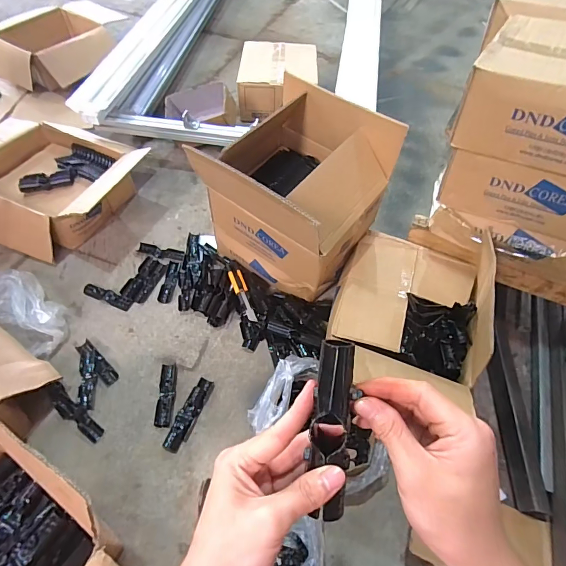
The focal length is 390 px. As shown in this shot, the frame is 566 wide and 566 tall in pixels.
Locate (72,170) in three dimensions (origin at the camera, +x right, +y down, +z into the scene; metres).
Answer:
(-0.602, -0.321, 1.103)

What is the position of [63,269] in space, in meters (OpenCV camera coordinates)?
(-0.581, -0.035, 1.021)

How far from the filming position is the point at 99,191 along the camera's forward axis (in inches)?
36.92

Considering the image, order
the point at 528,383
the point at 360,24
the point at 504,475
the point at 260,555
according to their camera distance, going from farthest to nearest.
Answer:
the point at 360,24 > the point at 528,383 > the point at 504,475 > the point at 260,555

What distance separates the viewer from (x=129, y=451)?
764 mm

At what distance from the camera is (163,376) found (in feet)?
2.747

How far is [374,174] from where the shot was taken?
0.822 meters

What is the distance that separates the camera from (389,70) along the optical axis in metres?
1.601

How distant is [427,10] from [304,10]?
2.191ft

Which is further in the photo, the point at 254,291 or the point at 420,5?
the point at 420,5

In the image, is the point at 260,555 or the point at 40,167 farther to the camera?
the point at 40,167

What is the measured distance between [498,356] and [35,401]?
994 millimetres

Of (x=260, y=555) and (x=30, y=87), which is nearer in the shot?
(x=260, y=555)

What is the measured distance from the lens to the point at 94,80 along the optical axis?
1180 mm

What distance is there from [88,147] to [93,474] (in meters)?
0.903

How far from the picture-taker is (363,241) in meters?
0.941

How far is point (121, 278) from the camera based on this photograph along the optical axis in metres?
1.000

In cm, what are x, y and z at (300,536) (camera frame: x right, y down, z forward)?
(3.1, 44.3, 67.5)

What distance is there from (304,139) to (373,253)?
330 mm

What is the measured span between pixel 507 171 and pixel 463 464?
0.606 m

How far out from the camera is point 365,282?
86.7 centimetres

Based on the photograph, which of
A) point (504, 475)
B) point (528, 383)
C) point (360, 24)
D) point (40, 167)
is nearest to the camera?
point (504, 475)

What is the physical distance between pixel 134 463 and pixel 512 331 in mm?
900
